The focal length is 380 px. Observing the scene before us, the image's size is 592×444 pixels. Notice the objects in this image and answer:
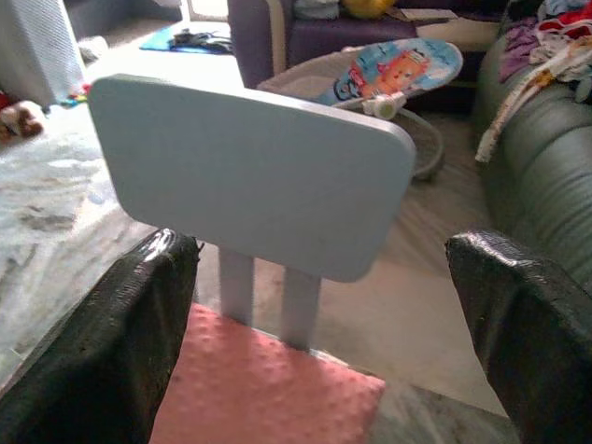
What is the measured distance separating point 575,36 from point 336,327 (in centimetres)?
88.0

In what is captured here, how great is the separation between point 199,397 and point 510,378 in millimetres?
422

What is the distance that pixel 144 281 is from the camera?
0.234 feet

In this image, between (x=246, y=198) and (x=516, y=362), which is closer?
(x=516, y=362)

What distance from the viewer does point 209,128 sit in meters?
0.379

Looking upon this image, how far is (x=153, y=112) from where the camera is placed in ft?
1.290

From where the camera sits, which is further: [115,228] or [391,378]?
[115,228]

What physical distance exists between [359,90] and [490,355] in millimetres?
1289

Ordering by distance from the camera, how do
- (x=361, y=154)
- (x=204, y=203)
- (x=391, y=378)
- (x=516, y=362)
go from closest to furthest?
(x=516, y=362), (x=361, y=154), (x=204, y=203), (x=391, y=378)

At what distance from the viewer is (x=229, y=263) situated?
487 mm

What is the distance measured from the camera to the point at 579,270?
597mm

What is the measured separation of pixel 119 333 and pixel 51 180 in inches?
57.60

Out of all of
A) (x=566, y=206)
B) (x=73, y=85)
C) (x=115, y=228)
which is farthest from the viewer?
(x=73, y=85)

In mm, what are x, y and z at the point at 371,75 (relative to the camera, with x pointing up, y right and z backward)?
(499, 256, -1277)

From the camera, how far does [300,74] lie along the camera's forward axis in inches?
51.86

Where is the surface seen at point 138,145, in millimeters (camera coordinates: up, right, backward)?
(86, -178, -427)

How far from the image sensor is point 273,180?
0.386 metres

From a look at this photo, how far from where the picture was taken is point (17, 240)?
43.05 inches

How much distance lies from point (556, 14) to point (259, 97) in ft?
3.351

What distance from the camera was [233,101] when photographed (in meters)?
0.353

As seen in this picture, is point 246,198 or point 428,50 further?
point 428,50

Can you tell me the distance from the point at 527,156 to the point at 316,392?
27.67 inches

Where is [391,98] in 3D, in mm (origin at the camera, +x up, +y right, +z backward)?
(344, 268, -1047)
